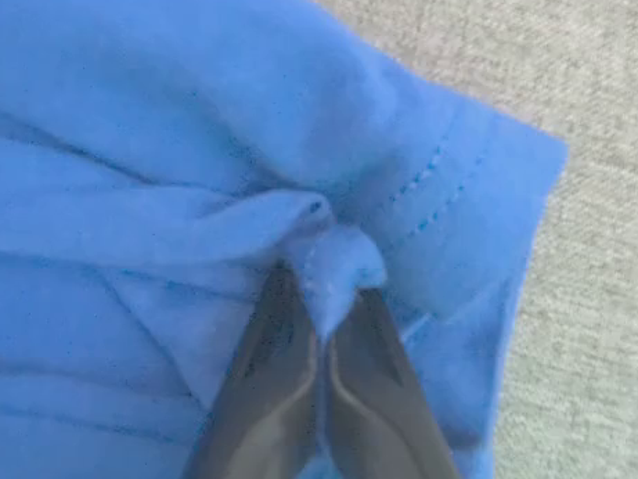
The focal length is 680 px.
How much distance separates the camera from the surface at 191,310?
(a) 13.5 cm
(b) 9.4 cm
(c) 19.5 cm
b
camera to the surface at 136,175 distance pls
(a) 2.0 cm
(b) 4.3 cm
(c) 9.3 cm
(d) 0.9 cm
c
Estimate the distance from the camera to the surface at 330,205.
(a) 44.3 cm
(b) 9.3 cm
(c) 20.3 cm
b
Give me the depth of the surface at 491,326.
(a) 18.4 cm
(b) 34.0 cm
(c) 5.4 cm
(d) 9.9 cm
d
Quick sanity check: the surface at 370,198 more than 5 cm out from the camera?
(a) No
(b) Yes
b
